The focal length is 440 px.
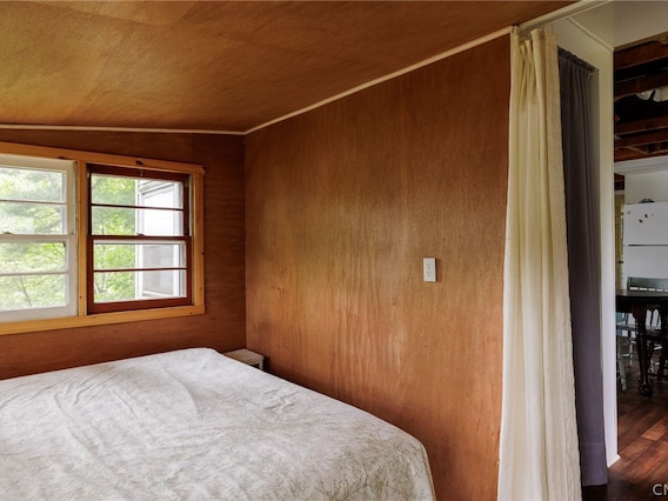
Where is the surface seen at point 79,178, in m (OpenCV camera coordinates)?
(-1.56, -0.44, 2.62)

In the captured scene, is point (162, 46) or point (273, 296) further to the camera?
point (273, 296)

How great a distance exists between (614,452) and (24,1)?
11.4 feet

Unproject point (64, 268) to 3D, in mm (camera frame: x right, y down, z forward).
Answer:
(-1643, 111, 2606)

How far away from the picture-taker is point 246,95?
2370 mm

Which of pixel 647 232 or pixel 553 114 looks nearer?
pixel 553 114

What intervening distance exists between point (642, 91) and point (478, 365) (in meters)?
2.86

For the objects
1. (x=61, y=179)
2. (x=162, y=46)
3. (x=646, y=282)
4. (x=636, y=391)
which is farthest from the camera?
(x=646, y=282)

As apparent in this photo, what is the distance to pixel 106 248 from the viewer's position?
2777 millimetres

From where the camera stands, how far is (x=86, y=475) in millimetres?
1314

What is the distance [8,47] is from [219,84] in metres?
0.86

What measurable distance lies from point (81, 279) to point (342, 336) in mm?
1636

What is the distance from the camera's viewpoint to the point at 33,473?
1331mm

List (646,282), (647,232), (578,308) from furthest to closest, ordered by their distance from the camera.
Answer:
(647,232)
(646,282)
(578,308)

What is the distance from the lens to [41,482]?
128 centimetres

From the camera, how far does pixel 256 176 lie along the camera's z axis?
320 cm

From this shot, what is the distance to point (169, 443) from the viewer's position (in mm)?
1517

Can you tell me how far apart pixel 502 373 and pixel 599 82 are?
182cm

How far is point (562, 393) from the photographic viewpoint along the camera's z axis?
1.68 m

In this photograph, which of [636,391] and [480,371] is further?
[636,391]

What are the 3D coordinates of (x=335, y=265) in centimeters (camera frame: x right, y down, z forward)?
(1, 9, 257)

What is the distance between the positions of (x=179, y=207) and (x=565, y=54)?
250cm

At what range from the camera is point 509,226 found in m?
1.71
